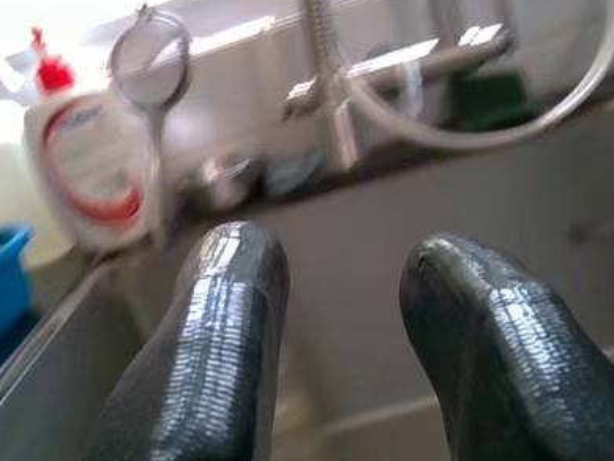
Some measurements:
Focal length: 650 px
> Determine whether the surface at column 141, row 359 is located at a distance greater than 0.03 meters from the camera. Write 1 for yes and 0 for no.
1
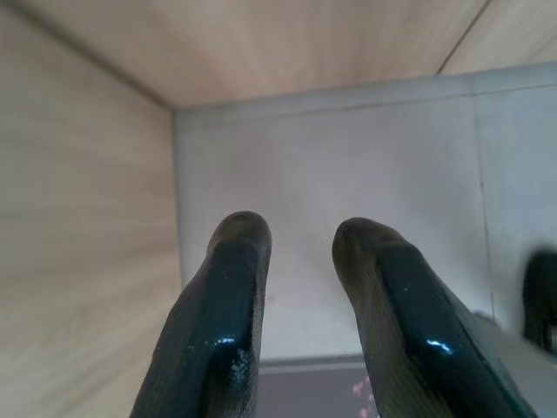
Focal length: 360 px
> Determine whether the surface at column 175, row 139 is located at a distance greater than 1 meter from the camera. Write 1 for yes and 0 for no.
0
